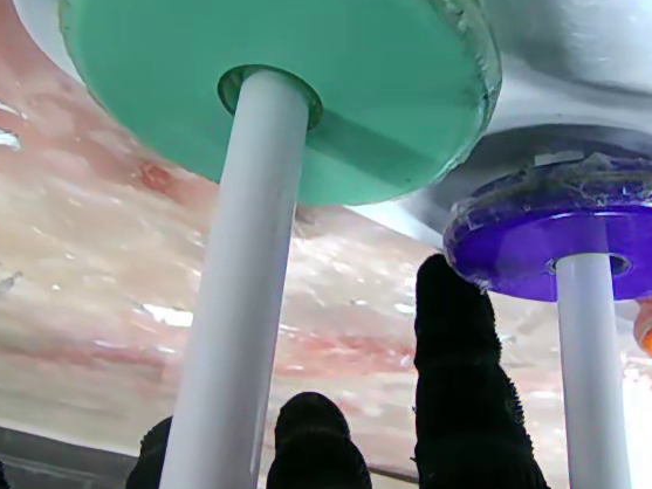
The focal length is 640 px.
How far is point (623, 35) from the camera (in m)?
0.094
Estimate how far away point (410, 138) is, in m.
0.105
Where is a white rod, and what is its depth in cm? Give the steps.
Position in the image: (210, 473)
Endpoints: (192, 330), (275, 344)
Size in pixels = √((275 − 192)² + (344 − 330)²) = 84 px
True size ≈ 1.1 cm
Depth = focal length × true size / size in pixels = 640 × 1.1 / 84 = 8.4 cm
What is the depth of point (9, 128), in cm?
15.5
